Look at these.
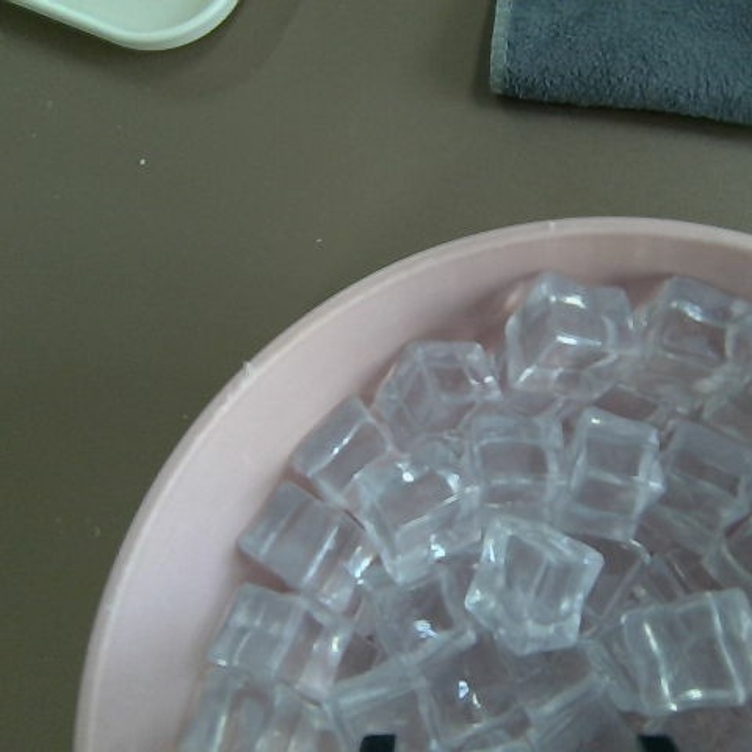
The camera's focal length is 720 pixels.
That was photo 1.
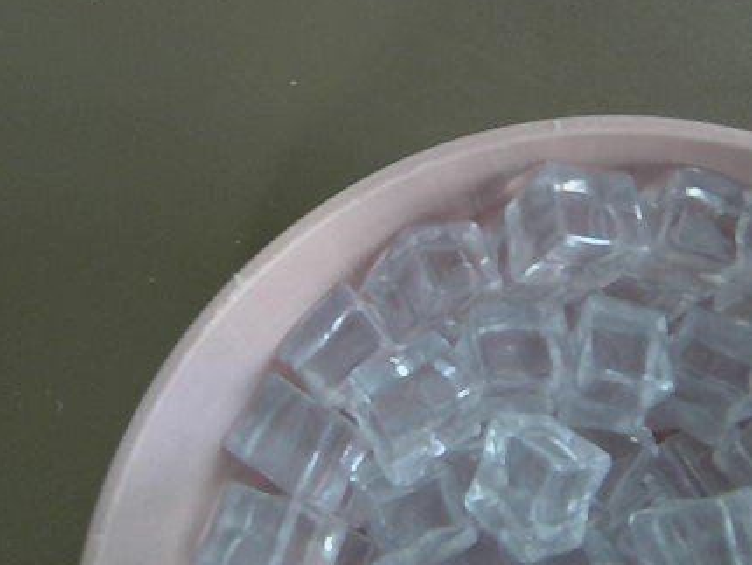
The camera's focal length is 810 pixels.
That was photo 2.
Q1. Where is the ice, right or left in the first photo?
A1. Right.

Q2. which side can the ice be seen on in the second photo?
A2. Right.

